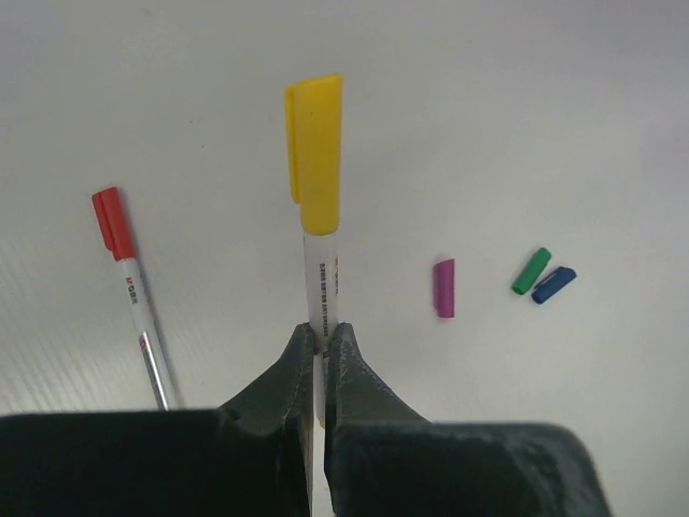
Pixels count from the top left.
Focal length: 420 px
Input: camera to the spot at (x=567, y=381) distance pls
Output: 33.6cm
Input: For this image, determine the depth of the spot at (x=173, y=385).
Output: 23.9cm
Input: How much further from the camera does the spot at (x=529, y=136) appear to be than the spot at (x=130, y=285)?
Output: 11.5cm
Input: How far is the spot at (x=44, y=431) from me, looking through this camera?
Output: 3.4cm
